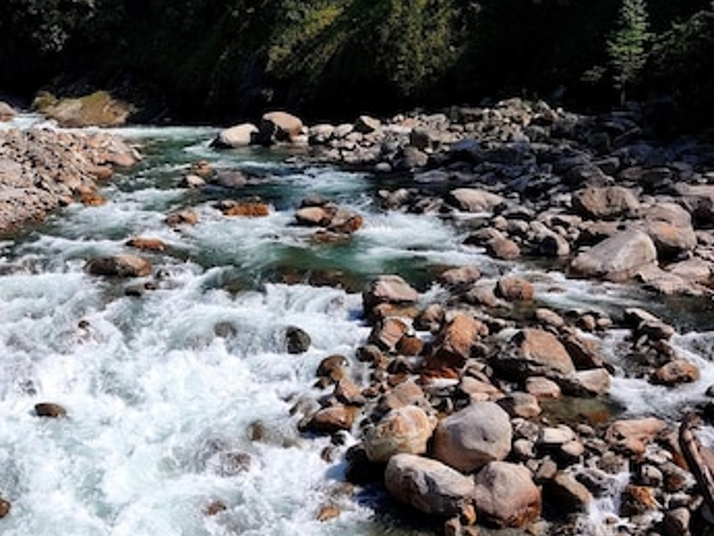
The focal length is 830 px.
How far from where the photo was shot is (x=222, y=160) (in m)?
18.2

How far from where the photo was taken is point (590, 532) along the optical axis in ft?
21.6

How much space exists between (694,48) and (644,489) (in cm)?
1288

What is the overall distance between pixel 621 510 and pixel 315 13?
2006 centimetres

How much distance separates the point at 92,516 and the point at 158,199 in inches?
353

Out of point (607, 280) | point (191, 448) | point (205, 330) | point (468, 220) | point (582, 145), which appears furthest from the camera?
point (582, 145)

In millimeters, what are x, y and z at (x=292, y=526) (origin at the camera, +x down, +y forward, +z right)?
(2058, 6546, -517)

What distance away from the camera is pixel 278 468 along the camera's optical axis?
7237 mm

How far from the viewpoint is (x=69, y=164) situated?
16.2 meters

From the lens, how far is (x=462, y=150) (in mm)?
17230

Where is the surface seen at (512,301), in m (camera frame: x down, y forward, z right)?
(0.41, 10.39, 1.86)

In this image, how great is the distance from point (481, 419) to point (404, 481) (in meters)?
0.95

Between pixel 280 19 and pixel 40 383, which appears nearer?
pixel 40 383

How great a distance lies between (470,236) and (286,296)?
363 cm

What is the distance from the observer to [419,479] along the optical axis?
6.63m

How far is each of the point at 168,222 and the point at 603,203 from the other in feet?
22.5

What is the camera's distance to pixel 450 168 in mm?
16635

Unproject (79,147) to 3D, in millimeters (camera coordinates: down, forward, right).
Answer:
(-2662, 17684, -6130)

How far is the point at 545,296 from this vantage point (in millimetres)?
10587

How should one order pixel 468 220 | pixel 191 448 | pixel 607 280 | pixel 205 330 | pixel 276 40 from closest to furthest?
pixel 191 448 < pixel 205 330 < pixel 607 280 < pixel 468 220 < pixel 276 40

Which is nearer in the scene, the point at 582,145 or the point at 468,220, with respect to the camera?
the point at 468,220

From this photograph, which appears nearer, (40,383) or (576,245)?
(40,383)

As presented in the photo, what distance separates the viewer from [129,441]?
7546mm
